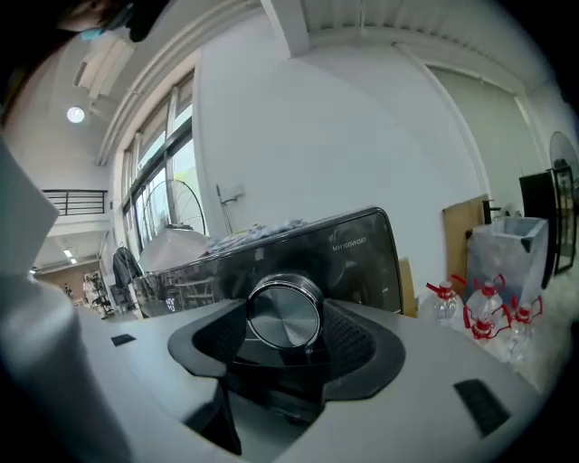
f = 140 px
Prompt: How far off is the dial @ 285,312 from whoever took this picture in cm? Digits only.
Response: 9.6

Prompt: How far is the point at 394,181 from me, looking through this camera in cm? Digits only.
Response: 69.2

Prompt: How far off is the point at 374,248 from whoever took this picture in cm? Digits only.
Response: 10.0

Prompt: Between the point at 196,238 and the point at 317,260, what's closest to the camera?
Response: point at 317,260

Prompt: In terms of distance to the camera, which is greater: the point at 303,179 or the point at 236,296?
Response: point at 303,179

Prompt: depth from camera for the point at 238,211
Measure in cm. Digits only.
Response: 93.7

